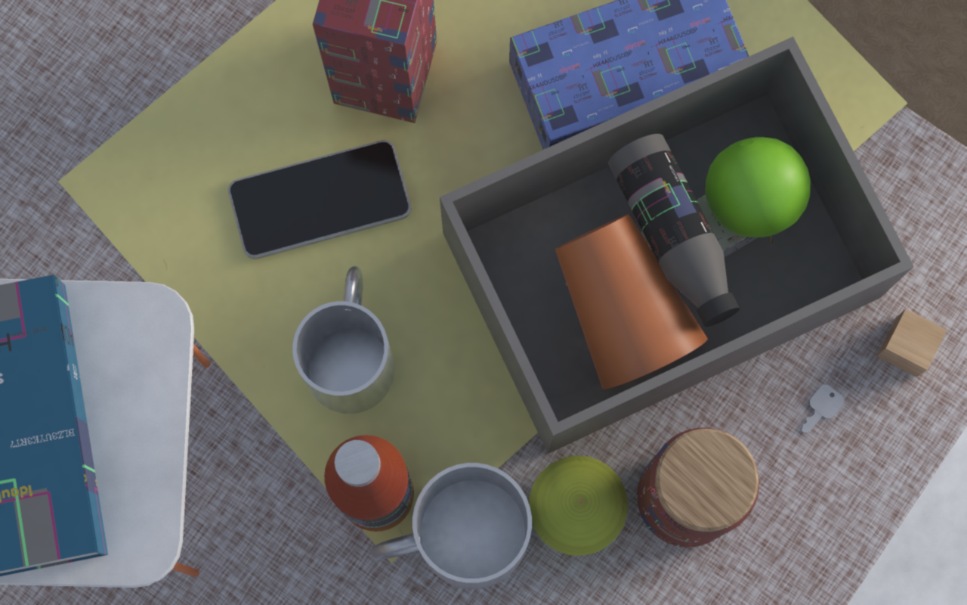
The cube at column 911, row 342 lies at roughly 1.47 m from the camera.
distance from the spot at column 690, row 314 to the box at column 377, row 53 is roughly 0.31 m
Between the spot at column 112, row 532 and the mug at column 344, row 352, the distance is 0.30 m.
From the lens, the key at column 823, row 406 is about 1.49 m away.
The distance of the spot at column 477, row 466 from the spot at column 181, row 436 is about 0.23 m.
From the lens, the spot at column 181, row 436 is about 1.27 m away.
